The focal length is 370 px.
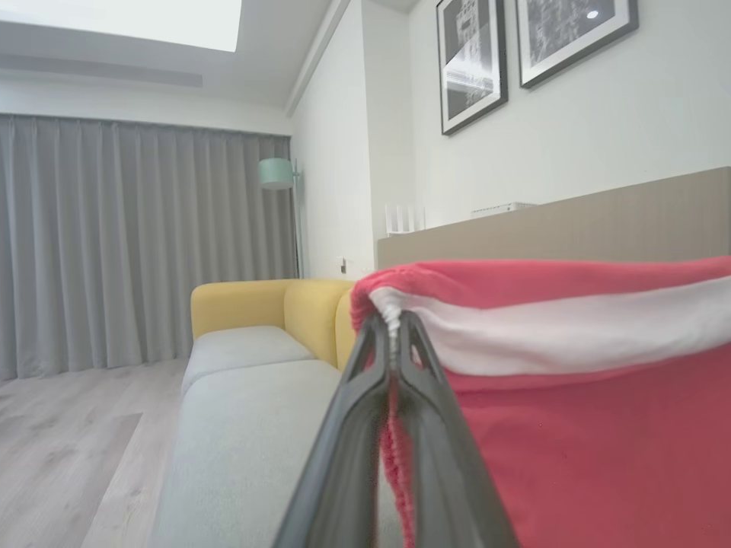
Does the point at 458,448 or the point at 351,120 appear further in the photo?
the point at 351,120

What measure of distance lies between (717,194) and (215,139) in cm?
380.6

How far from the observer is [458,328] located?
0.121 m

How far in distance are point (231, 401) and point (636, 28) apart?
1576 millimetres

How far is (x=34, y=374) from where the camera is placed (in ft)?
9.860

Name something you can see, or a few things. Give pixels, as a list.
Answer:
- white band (611, 323)

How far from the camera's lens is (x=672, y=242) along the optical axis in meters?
0.683

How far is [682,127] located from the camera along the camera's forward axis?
2.916 ft

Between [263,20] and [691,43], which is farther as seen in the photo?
[263,20]

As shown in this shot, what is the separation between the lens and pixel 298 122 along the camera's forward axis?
11.348 feet

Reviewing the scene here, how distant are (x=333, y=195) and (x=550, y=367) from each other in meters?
2.562

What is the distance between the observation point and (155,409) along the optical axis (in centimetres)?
211.7

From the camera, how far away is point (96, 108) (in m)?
3.222

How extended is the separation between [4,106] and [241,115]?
1.788m

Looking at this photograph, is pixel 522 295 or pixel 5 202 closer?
pixel 522 295

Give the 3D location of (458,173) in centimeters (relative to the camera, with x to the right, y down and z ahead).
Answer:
(44.4, -47.7, 176.2)

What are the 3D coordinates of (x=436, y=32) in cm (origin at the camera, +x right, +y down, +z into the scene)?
(35.4, -120.2, 185.1)

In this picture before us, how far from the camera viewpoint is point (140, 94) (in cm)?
335.5
